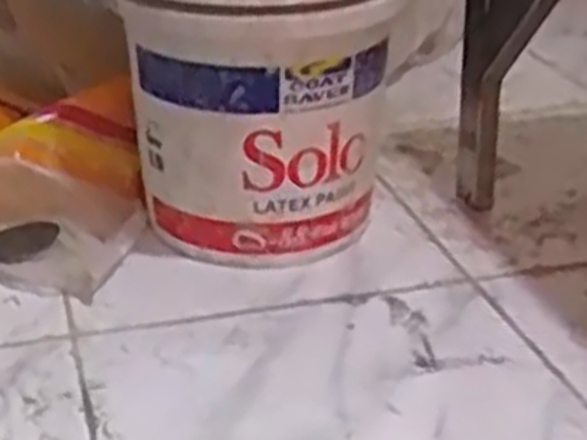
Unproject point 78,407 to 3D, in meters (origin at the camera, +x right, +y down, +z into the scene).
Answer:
(-0.171, 0.150, 0.814)

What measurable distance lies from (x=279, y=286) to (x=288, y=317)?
6.7cm

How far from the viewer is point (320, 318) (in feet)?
3.03

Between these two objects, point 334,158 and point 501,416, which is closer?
point 501,416

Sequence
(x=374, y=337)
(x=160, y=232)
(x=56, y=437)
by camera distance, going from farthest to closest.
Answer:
(x=160, y=232)
(x=374, y=337)
(x=56, y=437)

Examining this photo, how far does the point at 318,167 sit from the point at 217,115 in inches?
4.27

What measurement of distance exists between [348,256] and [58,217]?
29.3 centimetres

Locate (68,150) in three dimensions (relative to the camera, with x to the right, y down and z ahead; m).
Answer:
(-0.237, -0.074, 1.077)

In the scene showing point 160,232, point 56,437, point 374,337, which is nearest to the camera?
point 56,437

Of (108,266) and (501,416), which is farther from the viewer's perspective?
(108,266)

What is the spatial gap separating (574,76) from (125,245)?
711mm

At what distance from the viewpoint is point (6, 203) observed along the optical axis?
1062 millimetres

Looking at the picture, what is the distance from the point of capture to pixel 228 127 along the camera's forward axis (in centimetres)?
89.7

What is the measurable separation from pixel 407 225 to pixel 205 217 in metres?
0.22

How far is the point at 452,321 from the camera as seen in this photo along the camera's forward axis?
3.039 feet

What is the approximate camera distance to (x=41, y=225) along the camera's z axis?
1.02 metres

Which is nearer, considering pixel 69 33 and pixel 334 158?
pixel 334 158

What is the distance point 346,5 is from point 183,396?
1.125 feet

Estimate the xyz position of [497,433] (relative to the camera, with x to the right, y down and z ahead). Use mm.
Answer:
(154, 162, 798)

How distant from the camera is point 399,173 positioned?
113.1 centimetres

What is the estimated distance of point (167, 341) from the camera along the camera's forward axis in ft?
2.96

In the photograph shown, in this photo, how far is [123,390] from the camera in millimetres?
841

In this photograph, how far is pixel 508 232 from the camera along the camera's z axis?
109.2 cm
